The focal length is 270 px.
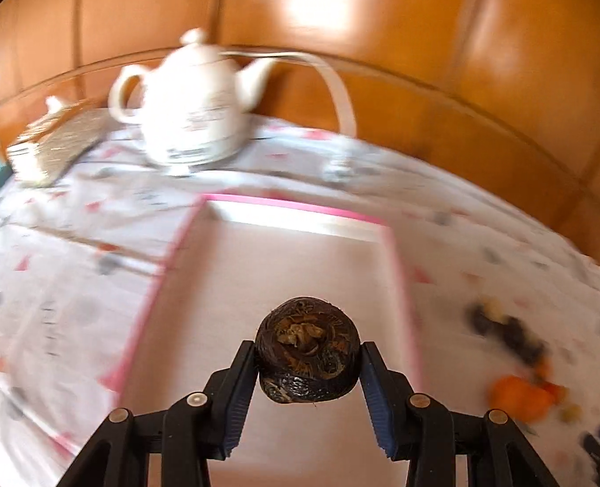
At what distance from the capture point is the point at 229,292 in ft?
0.695

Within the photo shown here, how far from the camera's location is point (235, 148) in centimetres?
36.3

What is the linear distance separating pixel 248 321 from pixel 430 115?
41.0 centimetres

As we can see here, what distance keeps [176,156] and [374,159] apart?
297 millimetres

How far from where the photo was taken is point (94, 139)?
1.243ft

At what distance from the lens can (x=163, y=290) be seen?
184 millimetres

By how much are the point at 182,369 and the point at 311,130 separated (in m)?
0.382

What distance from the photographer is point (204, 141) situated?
31.4cm

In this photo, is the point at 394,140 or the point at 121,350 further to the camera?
the point at 394,140

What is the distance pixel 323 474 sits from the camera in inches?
4.82

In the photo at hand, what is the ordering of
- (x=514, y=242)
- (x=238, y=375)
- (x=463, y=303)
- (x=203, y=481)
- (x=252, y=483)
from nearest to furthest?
(x=203, y=481) < (x=238, y=375) < (x=252, y=483) < (x=463, y=303) < (x=514, y=242)

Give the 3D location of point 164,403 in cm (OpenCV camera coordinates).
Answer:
(-9.0, 10.2, 14.0)

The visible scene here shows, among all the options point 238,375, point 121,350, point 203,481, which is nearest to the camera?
point 203,481

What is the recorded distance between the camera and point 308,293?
0.728ft

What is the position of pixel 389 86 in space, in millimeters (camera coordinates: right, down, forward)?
(137, -252, 360)

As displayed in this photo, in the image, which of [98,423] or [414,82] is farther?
[414,82]

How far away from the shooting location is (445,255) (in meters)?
0.298

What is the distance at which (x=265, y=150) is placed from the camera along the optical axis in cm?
40.0

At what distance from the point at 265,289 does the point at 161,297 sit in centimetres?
8.4

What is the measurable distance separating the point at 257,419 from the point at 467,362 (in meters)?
0.190

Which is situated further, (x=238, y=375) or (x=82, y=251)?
(x=82, y=251)

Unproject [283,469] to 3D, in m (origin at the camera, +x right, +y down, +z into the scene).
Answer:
(-0.011, 0.135, 0.123)

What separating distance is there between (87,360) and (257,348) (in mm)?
165
